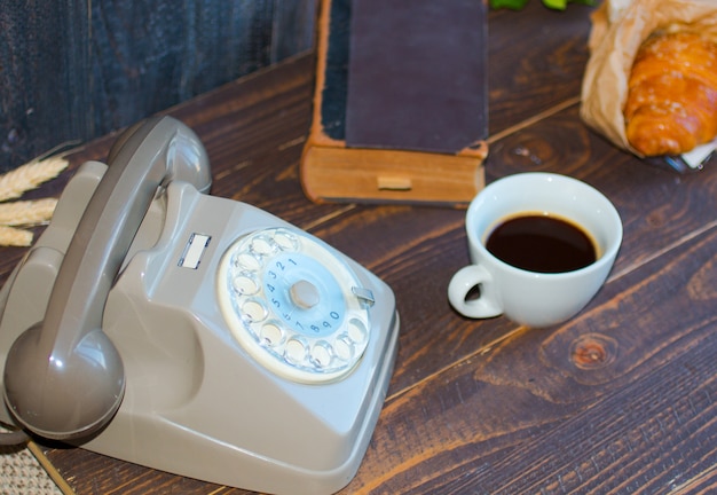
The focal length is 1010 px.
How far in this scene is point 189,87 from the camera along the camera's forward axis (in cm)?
104

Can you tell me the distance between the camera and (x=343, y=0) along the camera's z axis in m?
1.02

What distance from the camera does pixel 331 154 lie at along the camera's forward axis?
909 mm

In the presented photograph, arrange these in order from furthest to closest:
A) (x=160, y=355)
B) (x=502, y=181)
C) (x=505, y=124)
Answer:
(x=505, y=124)
(x=502, y=181)
(x=160, y=355)

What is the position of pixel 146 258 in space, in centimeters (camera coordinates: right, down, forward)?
(-14, 1, 68)

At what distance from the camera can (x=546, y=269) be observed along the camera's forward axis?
82cm

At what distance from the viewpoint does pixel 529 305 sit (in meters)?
0.82

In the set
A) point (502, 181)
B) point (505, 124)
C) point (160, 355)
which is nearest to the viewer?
point (160, 355)

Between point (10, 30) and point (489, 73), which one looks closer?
point (10, 30)

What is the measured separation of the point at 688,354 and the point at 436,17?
0.41 metres

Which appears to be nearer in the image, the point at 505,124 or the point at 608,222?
the point at 608,222

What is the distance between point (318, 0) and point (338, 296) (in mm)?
449

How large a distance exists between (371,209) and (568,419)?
0.91 ft

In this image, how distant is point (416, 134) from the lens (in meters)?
0.90

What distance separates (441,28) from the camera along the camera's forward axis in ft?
3.26

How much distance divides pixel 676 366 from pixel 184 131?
442 millimetres

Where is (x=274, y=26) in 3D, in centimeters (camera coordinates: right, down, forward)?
(-9, -23, 106)

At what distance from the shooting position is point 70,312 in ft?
2.10

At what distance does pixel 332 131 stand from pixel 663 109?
1.01ft

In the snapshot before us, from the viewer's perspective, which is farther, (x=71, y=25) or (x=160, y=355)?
(x=71, y=25)

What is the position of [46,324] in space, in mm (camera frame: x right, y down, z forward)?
(-199, 49, 642)

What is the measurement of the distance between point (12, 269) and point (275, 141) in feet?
0.92

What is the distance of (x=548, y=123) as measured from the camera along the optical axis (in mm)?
1029
